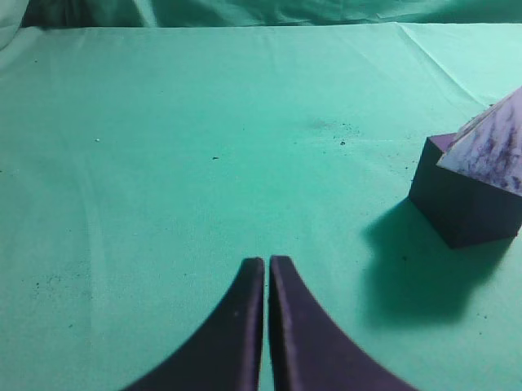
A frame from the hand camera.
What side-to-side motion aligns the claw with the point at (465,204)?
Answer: Best guess: 135 millimeters right.
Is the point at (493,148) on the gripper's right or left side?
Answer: From what I can see, right.
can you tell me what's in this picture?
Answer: a mostly bare green surface with a dark, box-like object at the right edge that has something pale purple on it, and a dark two-pronged gripper poking in from the bottom.
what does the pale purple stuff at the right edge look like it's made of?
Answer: it looks like thin, crinkly plastic or fabric.
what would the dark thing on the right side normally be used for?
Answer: probably holding or storing things
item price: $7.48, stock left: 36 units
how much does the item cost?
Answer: $7.48
